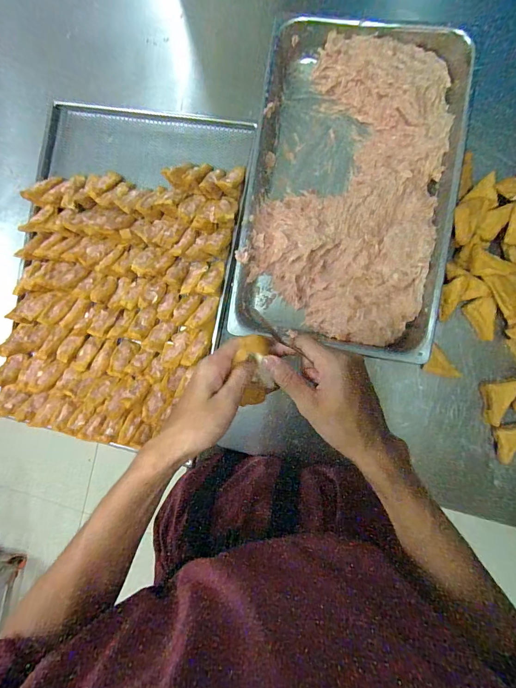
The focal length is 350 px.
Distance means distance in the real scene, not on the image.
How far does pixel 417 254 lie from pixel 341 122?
0.929ft

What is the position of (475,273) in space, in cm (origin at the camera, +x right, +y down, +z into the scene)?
(35.3, -11.5, 56.9)

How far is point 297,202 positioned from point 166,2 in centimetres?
73.8

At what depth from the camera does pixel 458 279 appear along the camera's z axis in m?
0.57

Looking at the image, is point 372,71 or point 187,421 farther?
point 372,71

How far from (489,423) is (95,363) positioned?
700 millimetres

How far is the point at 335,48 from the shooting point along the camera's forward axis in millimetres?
585

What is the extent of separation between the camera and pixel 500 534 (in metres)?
0.61

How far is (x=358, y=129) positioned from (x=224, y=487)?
646 millimetres

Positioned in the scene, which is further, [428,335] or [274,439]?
[274,439]

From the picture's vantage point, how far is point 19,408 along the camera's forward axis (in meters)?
0.65

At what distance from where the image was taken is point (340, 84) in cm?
60.8

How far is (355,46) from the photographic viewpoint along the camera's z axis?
582 millimetres

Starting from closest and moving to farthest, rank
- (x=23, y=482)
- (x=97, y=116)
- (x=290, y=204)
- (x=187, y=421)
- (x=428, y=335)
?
(x=187, y=421) < (x=428, y=335) < (x=290, y=204) < (x=97, y=116) < (x=23, y=482)

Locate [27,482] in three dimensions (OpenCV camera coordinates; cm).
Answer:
(-128.9, 77.5, 195.8)

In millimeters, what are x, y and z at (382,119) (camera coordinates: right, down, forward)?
(216, -390, 610)

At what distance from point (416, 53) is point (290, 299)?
1.477ft

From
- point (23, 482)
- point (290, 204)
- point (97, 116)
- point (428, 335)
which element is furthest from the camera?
point (23, 482)

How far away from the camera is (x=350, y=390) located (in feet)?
1.10

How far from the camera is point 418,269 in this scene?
1.857ft

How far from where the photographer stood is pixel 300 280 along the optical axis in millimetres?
610

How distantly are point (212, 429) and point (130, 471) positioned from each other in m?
0.09

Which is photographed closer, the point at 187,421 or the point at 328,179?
the point at 187,421
